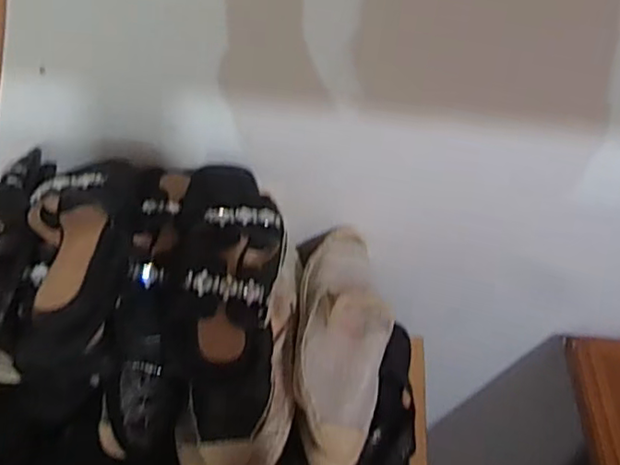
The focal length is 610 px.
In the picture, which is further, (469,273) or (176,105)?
(469,273)

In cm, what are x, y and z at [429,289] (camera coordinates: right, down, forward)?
(19.8, 9.4, 101.1)

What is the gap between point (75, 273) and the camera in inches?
22.12

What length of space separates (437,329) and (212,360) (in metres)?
0.538

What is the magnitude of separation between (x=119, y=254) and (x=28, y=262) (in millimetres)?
91

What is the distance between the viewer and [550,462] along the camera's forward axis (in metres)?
1.392

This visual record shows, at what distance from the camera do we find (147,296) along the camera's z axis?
0.630m

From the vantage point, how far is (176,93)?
2.325 feet

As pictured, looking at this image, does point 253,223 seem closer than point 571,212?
Yes

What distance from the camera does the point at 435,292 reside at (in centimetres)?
101.0

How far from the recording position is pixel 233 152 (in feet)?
2.448

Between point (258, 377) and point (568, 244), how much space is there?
0.507 meters

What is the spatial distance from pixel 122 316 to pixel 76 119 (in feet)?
0.858

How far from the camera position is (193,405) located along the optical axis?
2.037ft

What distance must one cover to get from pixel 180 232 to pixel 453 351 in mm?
566

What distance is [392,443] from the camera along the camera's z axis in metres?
0.746

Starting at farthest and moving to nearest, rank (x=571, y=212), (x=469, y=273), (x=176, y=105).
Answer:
(x=469, y=273) > (x=571, y=212) > (x=176, y=105)

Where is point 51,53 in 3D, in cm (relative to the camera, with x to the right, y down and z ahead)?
(-28.5, -19.8, 66.9)

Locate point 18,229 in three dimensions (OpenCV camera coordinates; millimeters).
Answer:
(-299, -3, 629)

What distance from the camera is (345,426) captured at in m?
0.600

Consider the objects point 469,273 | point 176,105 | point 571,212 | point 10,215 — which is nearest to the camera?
point 10,215

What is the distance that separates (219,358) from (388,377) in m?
0.326

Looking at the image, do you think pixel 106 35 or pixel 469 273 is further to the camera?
pixel 469 273
